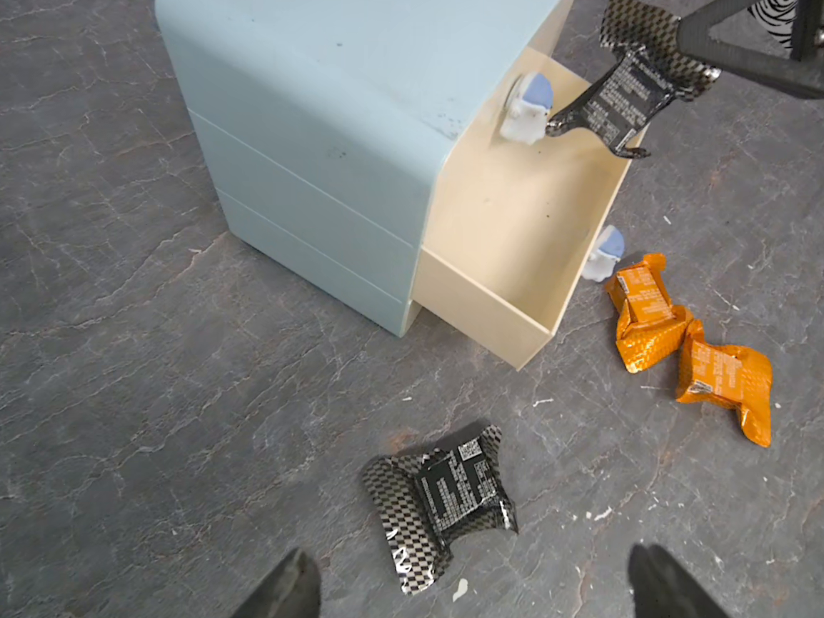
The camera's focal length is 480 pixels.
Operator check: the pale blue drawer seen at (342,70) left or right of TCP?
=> Easy: left.
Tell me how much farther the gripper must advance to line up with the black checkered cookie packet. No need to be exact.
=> Estimated 22 centimeters.
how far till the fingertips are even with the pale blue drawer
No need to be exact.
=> I'd say 14 centimeters.
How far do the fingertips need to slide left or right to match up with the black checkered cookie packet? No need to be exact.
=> 8 centimeters right, more or less.
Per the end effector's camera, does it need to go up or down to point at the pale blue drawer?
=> Shift up, then it points at the pale blue drawer.
